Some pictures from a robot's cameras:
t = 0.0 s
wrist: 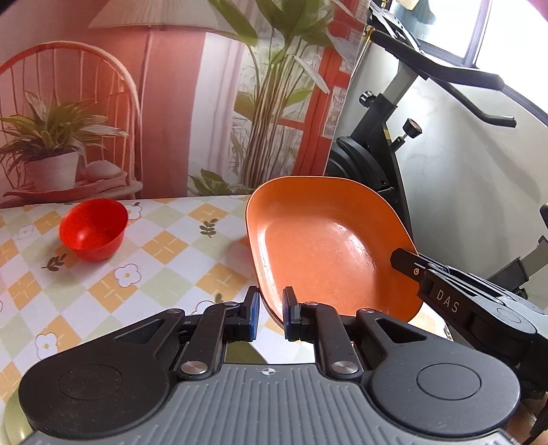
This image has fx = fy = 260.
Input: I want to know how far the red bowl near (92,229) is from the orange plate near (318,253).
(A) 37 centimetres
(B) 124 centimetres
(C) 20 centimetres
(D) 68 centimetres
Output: (A)
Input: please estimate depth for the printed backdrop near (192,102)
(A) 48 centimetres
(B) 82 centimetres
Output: (A)
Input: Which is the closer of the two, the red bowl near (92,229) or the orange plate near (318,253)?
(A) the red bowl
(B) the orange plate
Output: (B)
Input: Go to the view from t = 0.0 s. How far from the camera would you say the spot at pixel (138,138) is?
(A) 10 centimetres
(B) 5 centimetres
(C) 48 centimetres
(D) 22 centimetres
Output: (C)
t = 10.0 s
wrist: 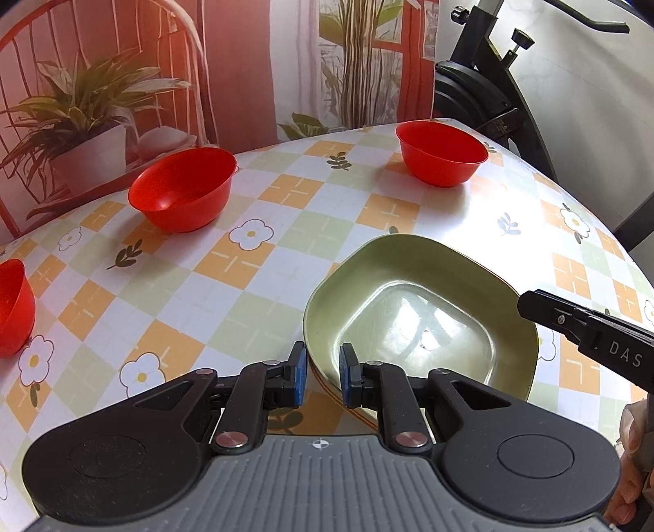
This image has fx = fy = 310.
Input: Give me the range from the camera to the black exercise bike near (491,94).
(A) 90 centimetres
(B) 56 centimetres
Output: (B)
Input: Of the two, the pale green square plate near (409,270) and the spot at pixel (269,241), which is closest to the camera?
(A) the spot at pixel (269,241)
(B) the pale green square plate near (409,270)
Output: (B)
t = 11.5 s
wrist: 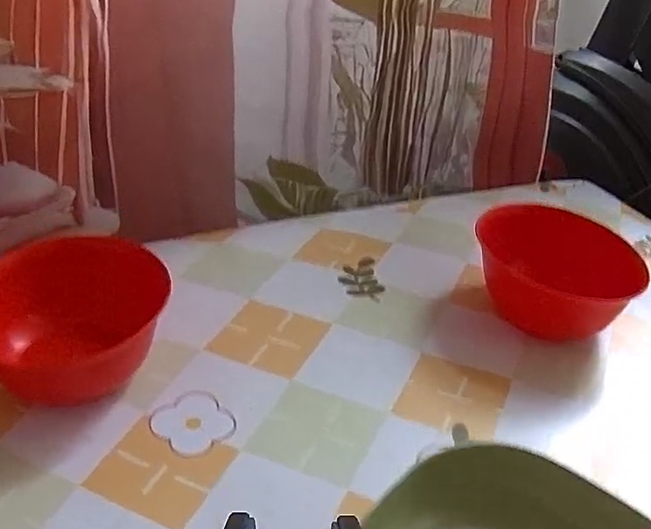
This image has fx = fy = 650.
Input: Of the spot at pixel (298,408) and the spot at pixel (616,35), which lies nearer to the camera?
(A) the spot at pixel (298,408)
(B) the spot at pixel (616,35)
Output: (A)
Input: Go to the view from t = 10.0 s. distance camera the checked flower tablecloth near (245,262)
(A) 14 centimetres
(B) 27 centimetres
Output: (B)
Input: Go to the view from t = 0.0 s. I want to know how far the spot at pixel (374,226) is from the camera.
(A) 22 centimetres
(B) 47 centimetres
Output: (A)
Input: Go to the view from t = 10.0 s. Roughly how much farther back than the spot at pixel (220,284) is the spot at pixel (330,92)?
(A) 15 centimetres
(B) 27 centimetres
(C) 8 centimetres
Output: (B)
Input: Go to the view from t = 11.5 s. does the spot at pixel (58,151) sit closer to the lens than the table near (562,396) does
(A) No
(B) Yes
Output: (A)
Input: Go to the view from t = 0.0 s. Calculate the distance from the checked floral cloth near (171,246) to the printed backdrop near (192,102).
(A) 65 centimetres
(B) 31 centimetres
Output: (B)
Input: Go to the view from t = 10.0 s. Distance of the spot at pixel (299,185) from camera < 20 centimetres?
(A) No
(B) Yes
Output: (A)
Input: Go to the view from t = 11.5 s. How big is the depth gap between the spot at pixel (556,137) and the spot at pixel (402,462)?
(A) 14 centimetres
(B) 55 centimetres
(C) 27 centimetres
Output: (B)
